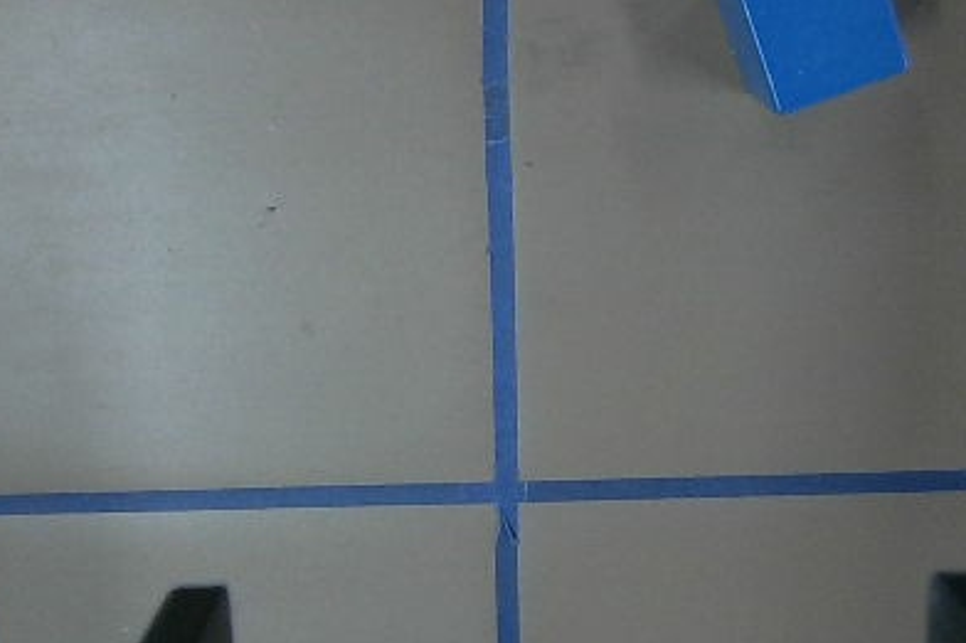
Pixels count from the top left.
Input: I need the distance between the fingertips and the blue block. I need it in millimeters. Leave out the unit.
Output: 285
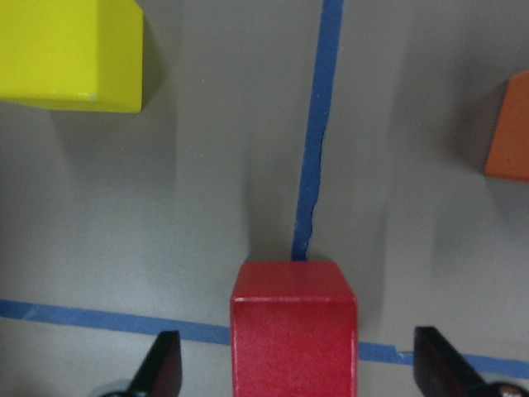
Input: I need the distance between the fingertips and the red block at (294,326). I need it in millimeters. Leave out the unit.
Output: 16
